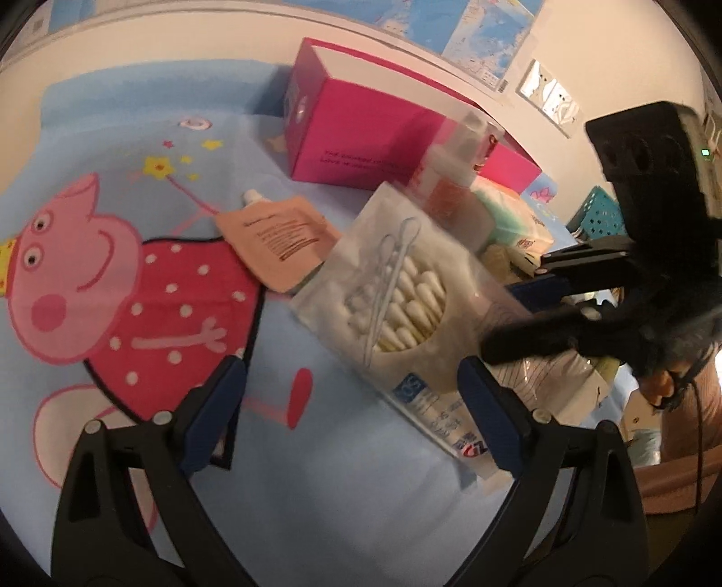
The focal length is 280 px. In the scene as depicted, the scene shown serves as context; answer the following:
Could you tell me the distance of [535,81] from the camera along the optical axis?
32.9 centimetres

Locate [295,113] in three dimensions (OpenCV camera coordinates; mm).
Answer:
(-49, -155, 215)

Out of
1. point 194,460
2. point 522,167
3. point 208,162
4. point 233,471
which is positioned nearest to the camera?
point 194,460

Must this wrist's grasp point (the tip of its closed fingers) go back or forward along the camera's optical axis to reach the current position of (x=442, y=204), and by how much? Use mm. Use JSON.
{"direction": "forward", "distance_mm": 70}

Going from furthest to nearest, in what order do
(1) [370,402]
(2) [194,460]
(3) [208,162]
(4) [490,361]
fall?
(3) [208,162] → (1) [370,402] → (4) [490,361] → (2) [194,460]

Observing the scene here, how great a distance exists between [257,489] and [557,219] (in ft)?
2.274

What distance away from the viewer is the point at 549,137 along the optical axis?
0.448m

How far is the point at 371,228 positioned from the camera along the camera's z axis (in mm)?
131

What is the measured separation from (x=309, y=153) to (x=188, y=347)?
0.533ft

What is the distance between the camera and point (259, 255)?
5.60 inches

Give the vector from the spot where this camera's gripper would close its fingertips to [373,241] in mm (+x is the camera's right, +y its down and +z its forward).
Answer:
(12, -55, 0)

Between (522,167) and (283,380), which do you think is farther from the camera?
(522,167)

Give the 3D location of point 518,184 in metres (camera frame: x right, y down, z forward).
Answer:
(0.202, -0.120, 0.275)

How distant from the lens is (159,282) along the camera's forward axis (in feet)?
0.389

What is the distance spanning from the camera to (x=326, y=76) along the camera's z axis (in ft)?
0.476

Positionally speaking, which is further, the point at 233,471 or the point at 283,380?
the point at 283,380

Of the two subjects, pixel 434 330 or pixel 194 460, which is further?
pixel 434 330

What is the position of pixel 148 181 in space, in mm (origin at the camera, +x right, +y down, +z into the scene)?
(-148, -75, 155)

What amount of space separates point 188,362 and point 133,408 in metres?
0.035

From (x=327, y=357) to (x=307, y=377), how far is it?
0.015 meters

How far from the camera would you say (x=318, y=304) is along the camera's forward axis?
0.139m

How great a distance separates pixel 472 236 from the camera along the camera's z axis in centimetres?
21.2

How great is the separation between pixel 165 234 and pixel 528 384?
0.207 m

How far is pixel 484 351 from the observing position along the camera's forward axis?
0.352 ft

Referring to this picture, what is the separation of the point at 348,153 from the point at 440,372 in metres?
0.174

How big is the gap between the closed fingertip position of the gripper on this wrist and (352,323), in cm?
1.6

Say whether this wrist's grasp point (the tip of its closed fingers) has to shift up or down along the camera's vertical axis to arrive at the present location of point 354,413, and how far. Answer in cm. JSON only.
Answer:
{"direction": "down", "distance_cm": 2.5}
